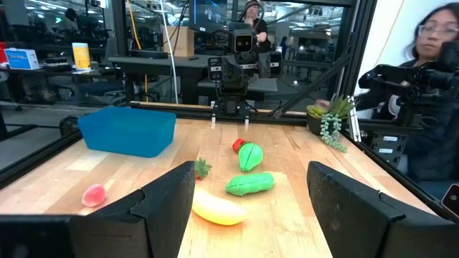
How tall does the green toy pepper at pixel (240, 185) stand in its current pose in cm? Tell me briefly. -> The green toy pepper at pixel (240, 185) rises 2.7 cm from the tabletop.
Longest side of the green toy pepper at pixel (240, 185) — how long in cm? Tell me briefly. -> In real life, the green toy pepper at pixel (240, 185) is about 8.2 cm long.
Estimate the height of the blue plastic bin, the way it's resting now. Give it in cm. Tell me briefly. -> The blue plastic bin rises 6.5 cm from the tabletop.
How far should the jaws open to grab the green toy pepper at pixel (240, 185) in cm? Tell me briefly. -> The real width of the green toy pepper at pixel (240, 185) is roughly 3.0 cm.
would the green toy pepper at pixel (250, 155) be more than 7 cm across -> No
